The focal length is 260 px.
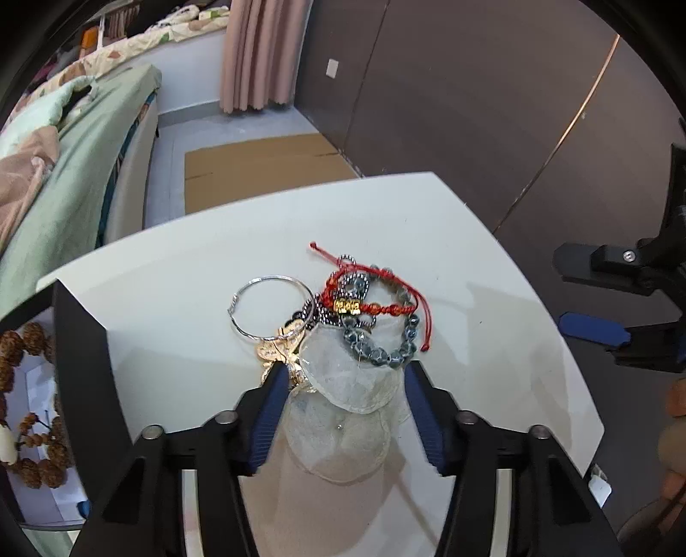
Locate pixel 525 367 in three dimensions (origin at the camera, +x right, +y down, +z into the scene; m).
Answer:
(0.145, 0.056, 0.172)

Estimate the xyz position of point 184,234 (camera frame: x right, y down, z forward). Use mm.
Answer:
(-122, -49, 169)

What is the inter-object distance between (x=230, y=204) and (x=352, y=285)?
122 mm

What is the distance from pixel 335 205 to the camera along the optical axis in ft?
0.71

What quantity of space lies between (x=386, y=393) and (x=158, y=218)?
36.41 inches

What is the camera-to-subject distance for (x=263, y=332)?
14.8 cm

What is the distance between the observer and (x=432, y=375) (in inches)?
6.14

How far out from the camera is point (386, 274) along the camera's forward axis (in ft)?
0.58

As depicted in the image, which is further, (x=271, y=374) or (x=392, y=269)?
(x=392, y=269)

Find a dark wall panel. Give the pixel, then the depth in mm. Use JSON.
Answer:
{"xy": [472, 107], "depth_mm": 477}

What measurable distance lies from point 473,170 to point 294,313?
0.64m

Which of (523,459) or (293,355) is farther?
(293,355)

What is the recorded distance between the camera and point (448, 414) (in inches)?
3.06

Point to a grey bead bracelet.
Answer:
[386,354]

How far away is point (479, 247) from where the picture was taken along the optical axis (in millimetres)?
229

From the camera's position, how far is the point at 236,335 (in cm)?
14.3

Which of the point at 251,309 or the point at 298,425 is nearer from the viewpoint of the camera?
the point at 298,425

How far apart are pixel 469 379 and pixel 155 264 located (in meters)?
0.23

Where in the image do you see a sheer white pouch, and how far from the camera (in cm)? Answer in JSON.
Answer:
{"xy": [347, 377], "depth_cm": 12.9}

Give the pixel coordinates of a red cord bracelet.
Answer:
(377, 300)

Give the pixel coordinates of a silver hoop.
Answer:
[270, 306]

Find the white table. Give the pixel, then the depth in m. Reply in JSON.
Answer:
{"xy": [493, 343], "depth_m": 0.178}

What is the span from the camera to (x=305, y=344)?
5.46 inches
